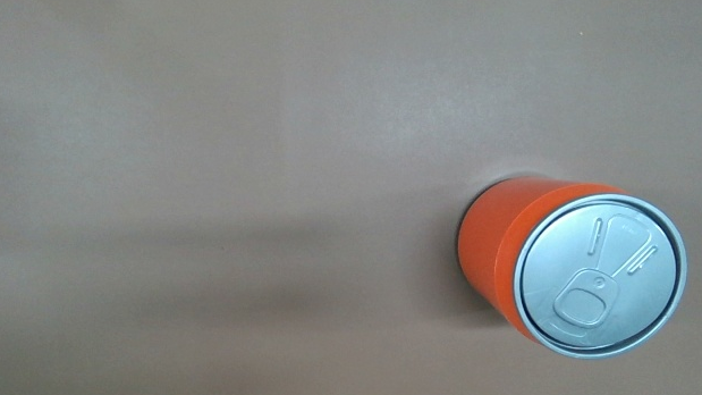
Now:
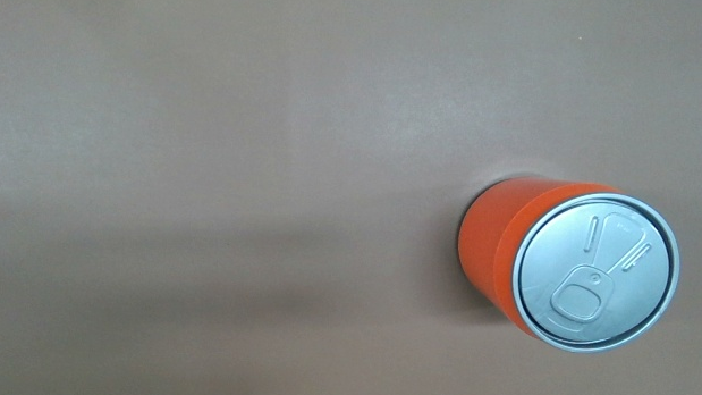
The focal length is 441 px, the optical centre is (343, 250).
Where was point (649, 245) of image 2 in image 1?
[655, 247]
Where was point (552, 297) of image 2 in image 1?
[555, 302]
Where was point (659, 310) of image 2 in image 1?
[666, 314]
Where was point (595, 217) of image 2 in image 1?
[599, 219]
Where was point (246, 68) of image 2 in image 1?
[239, 68]
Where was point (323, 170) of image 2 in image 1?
[319, 172]
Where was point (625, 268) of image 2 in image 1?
[630, 271]
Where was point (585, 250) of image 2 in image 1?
[589, 253]
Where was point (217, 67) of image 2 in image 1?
[208, 67]
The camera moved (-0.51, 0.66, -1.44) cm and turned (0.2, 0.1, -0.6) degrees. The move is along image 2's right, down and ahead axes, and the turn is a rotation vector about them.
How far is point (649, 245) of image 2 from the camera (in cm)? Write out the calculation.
In image 1: (655, 247)
Lens distortion: small
Corrected for the turn = (655, 247) rotated by (-0.2, -0.1, 0.6) degrees = (654, 252)
Parallax in y = 252 - 245 = 7 px, too small to triangulate
Depth by eye ≈ 43.9 cm
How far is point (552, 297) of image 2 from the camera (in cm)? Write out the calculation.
In image 1: (555, 302)
Lens distortion: small
Corrected for the turn = (555, 302) rotated by (-0.2, -0.1, 0.6) degrees = (554, 306)
Parallax in y = 306 - 297 = 9 px, too small to triangulate
Depth by eye ≈ 45.5 cm
